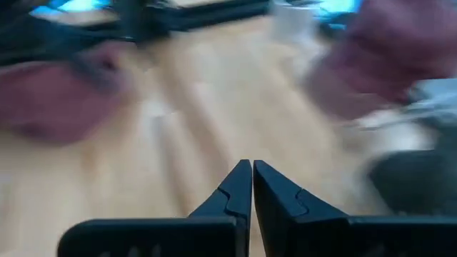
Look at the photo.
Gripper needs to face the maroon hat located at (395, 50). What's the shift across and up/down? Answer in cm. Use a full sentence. Before approaching the maroon hat located at (395, 50), the arm must first move 20 cm to the right and 5 cm up.
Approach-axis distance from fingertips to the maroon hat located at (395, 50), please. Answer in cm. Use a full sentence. Only counting the approach direction, the maroon hat located at (395, 50) is forward of the fingertip plane by 21 cm.
